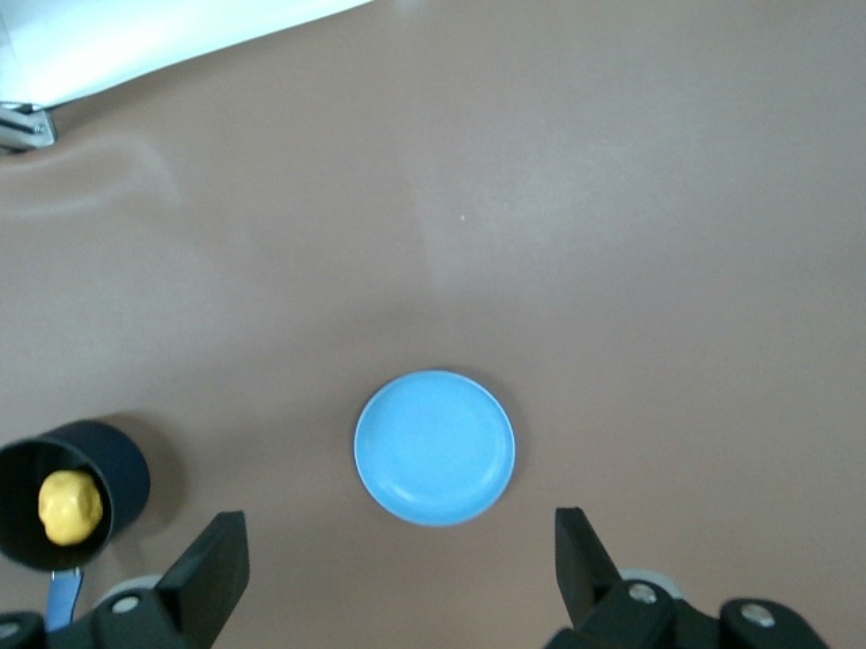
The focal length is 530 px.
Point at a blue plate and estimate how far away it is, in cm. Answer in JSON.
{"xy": [435, 436], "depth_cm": 66.1}
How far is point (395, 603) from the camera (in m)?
0.707
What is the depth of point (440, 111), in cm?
61.3
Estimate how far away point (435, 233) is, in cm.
63.4
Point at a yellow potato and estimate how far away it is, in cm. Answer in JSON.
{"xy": [71, 503], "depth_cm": 63.7}
